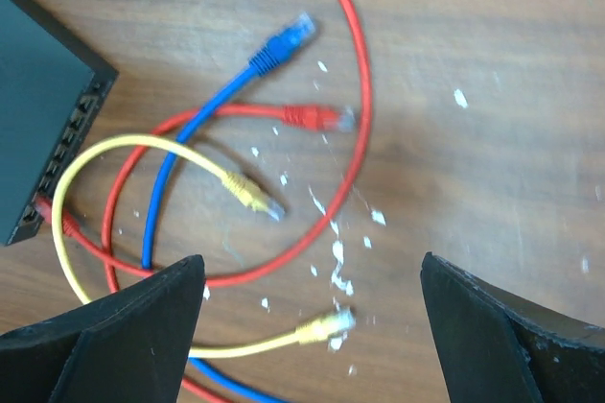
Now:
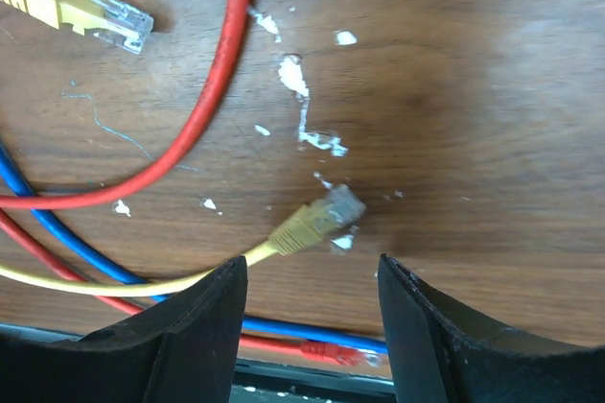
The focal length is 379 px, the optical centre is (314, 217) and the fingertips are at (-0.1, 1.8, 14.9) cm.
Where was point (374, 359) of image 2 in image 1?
out of view
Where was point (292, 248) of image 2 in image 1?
[307, 339]
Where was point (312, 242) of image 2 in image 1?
[320, 337]
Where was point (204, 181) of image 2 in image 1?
[269, 290]
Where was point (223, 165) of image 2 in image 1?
[284, 284]
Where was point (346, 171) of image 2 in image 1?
[350, 303]
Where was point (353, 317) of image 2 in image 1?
[326, 401]
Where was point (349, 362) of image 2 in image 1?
out of view
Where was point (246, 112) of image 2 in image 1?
[309, 262]
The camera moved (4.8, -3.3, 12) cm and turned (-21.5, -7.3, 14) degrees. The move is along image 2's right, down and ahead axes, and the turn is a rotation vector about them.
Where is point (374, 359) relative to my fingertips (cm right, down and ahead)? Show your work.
Same point in image 1: out of view, so can't triangulate
Depth by eye ~ 19.6 cm
Right of the camera = (x - centre x) * depth / focal length = (374 - 314) * 19.6 / 379 = 3.1 cm
Down from the camera = (y - centre y) * depth / focal length = (359 - 217) * 19.6 / 379 = 7.3 cm
Offset = (right, down, depth) - fingertips = (3.1, 7.3, 19.6) - (-0.1, 1.8, 14.9) = (3.2, 5.5, 4.7) cm
Between the fingers? no
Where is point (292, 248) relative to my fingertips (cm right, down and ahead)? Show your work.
Same point in image 1: (307, 339)
Lens distortion: small
Corrected for the turn = (307, 339) rotated by (21.5, 7.3, -14) degrees = (366, 187)
Shift in x = 366 - 292 = 74 px
Pixels from centre = 366 - 314 = 52 px
Depth = (focal length * move right - pixels from centre * move ahead) / shift = (379 * 4.8 - 52 * 12) / 74 = (1819.2 - 624) / 74 = 1195.2 / 74 = 16.2 cm
Right of the camera = (x - centre x) * depth / focal length = (292 - 314) * 16.2 / 379 = -0.9 cm
Down from the camera = (y - centre y) * depth / focal length = (248 - 217) * 16.2 / 379 = 1.3 cm
Offset = (right, down, depth) - fingertips = (-0.9, 1.3, 16.2) - (-0.1, 1.8, 14.9) = (-0.8, -0.5, 1.3) cm
Between the fingers? maybe
